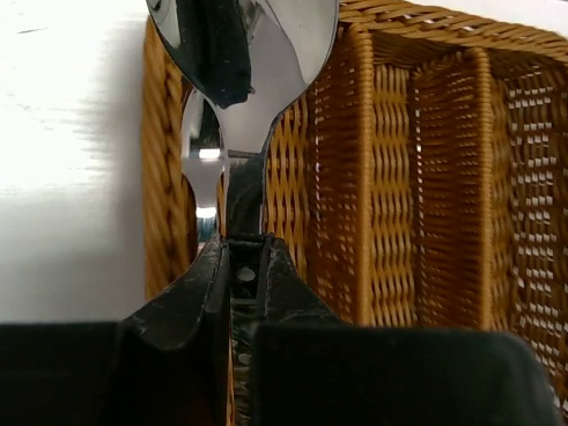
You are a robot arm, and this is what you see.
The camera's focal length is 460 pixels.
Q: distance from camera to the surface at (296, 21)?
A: 10.6 centimetres
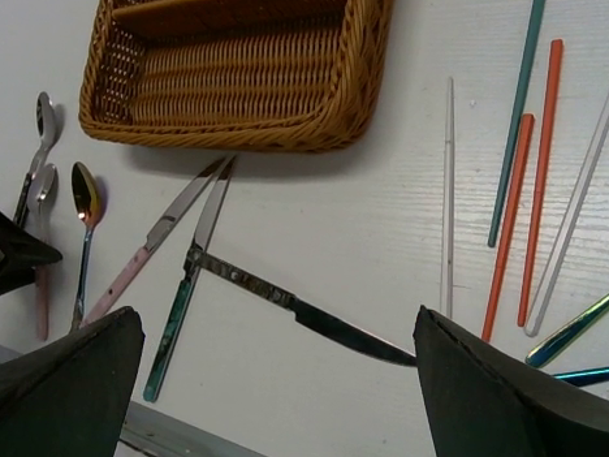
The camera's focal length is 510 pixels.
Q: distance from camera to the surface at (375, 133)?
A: 39.9 centimetres
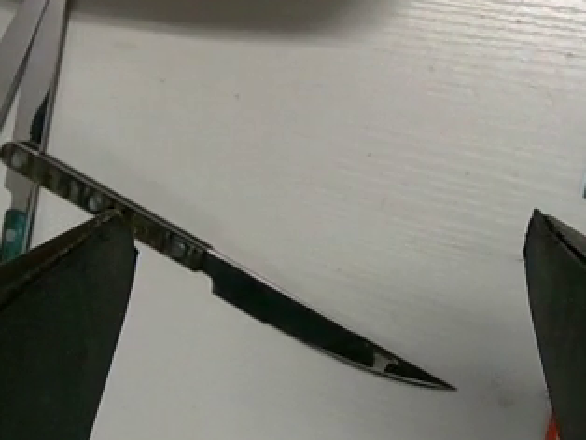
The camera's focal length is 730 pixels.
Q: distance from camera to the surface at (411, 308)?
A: 30.1 centimetres
